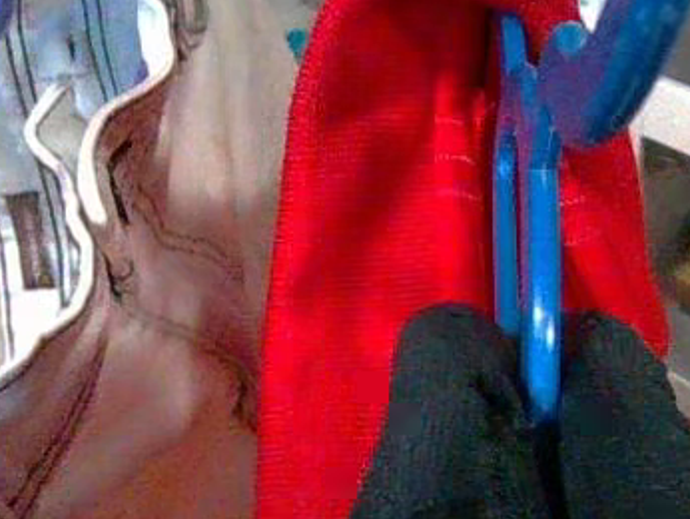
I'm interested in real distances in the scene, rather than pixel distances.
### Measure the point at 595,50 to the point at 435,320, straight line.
3.5cm.

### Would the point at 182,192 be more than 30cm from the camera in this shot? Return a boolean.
False

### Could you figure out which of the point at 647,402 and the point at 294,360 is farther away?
The point at 294,360.

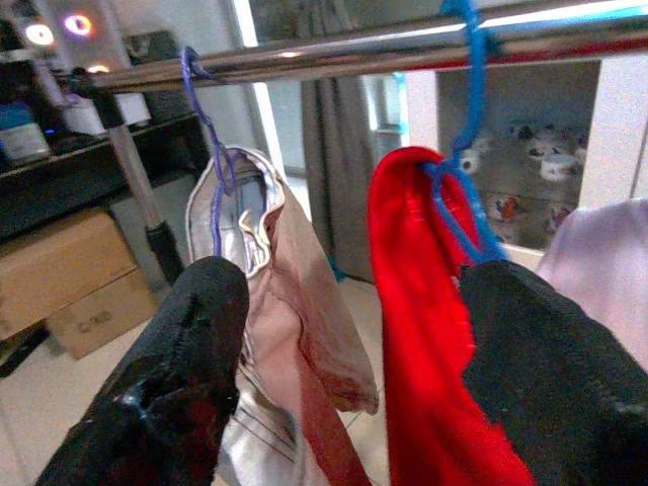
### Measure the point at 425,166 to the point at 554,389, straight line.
17.6cm.

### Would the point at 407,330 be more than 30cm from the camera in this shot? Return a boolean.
False

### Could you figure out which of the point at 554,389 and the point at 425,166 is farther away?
The point at 425,166.

